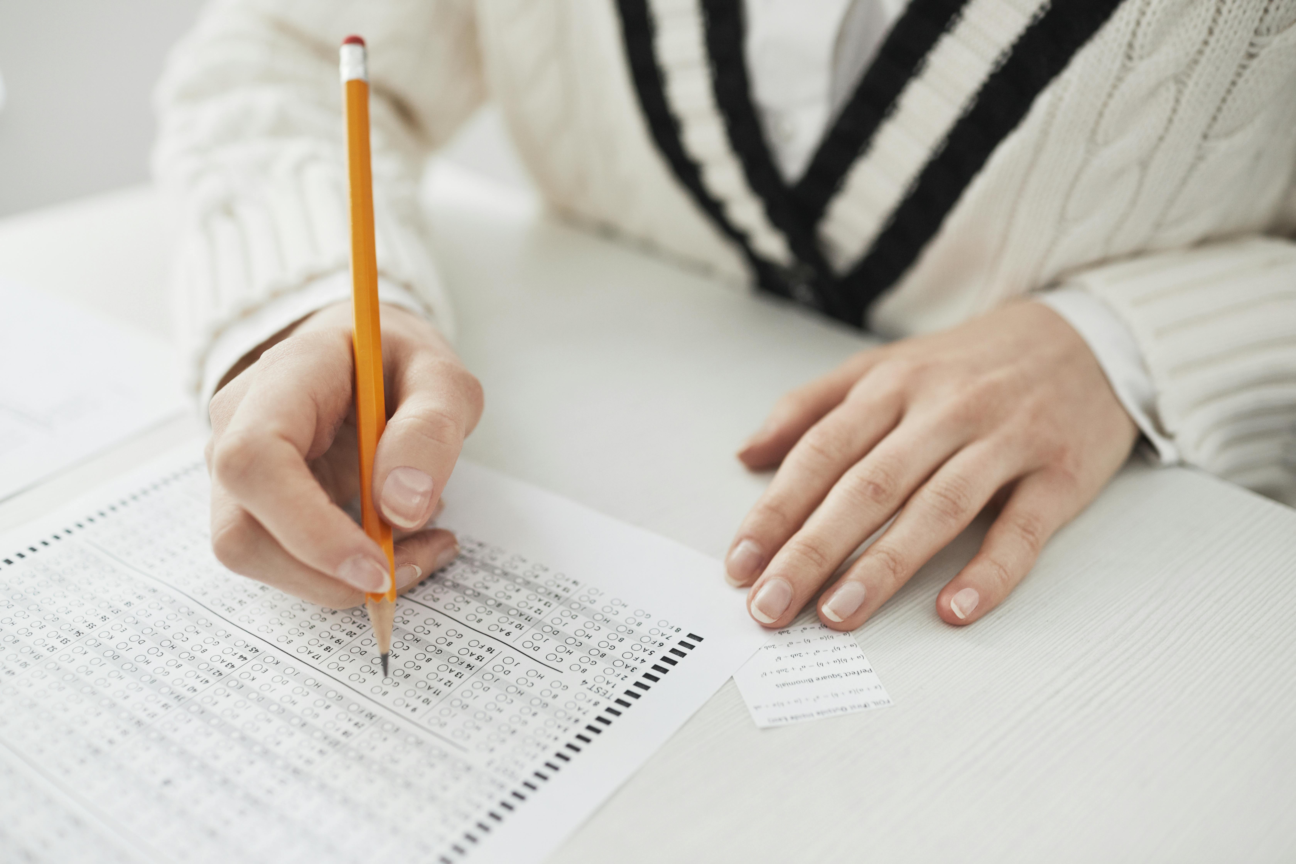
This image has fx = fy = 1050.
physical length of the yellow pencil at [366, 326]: 181 mm.
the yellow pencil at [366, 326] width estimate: 7 mm.
